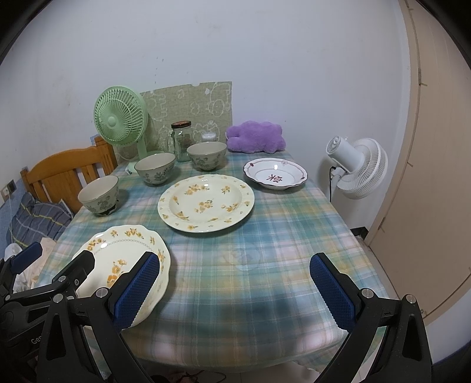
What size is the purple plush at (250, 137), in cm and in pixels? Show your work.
True span ≈ 21.4 cm
Edge pixels: (226, 137), (282, 137)
Span in pixels = 282 - 226 = 56 px
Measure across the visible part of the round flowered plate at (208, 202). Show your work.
True span ≈ 20.0 cm
Edge pixels: (158, 210), (254, 196)
Span in pixels = sqrt((254 - 158)^2 + (210 - 196)^2) = 97 px
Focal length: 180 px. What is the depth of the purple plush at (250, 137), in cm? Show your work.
Distance = focal length * true span / span in pixels = 180 * 21.4 / 56 = 68.8 cm
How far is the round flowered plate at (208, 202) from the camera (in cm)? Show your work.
Distance = focal length * true span / span in pixels = 180 * 20.0 / 97 = 37.1 cm
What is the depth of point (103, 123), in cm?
43.2
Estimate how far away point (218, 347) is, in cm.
17.0
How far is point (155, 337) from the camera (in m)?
0.174
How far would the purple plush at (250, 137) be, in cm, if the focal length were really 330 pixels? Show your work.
Distance = focal length * true span / span in pixels = 330 * 21.4 / 56 = 126.1 cm
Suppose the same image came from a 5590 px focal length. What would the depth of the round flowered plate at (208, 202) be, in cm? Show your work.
Distance = focal length * true span / span in pixels = 5590 * 20.0 / 97 = 1152.6 cm
